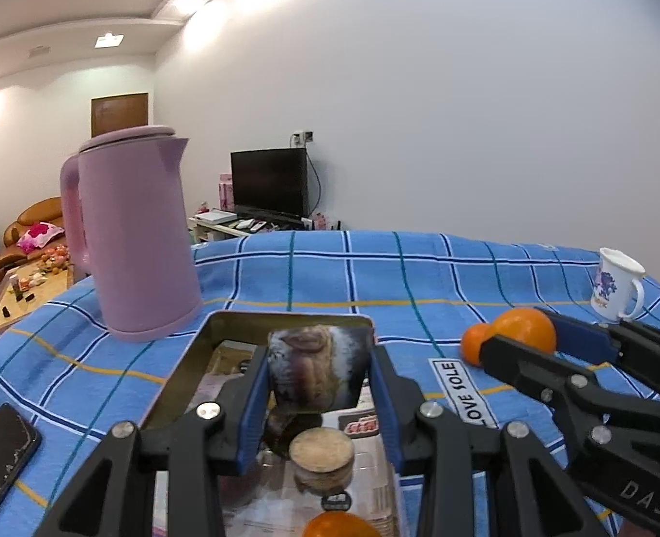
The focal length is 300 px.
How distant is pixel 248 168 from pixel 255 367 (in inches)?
84.69

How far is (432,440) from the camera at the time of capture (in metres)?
0.068

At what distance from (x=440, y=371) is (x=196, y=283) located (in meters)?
0.300

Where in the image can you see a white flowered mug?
(620, 282)

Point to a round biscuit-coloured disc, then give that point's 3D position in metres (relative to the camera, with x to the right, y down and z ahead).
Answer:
(322, 452), at (-0.004, 0.102, 0.141)

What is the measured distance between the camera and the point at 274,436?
5.97 inches

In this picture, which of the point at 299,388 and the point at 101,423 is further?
the point at 101,423

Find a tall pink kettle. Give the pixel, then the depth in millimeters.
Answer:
(134, 234), 251 millimeters

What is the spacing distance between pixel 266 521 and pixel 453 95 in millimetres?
1596

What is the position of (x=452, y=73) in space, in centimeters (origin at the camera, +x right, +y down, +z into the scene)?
(61.4, -96.6, 114.3)

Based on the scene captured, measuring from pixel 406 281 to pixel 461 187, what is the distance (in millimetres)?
1149

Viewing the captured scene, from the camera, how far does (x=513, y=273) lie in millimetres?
407

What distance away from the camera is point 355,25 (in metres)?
1.333

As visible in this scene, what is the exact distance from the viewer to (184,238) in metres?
0.314

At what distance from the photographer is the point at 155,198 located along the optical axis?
258 millimetres

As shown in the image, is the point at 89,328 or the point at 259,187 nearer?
the point at 89,328

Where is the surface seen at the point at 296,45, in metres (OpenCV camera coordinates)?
(-0.219, -1.551, 1.623)

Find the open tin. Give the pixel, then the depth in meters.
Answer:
[290,319], 0.262 meters

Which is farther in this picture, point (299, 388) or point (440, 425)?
point (299, 388)

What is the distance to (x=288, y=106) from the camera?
1.830 m

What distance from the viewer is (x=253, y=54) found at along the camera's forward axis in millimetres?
1866
